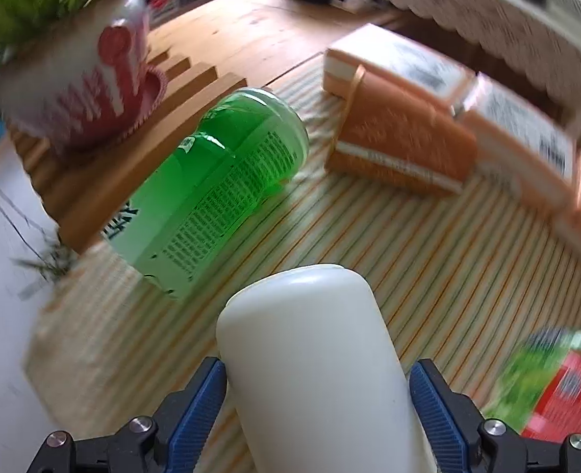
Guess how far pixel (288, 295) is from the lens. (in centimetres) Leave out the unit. 10.5
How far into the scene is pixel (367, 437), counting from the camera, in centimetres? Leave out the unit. 8.3
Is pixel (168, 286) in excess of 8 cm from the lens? Yes
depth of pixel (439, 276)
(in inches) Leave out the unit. 7.3
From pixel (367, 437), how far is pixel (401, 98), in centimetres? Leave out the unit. 17.3
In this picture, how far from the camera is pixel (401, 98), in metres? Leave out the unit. 0.166
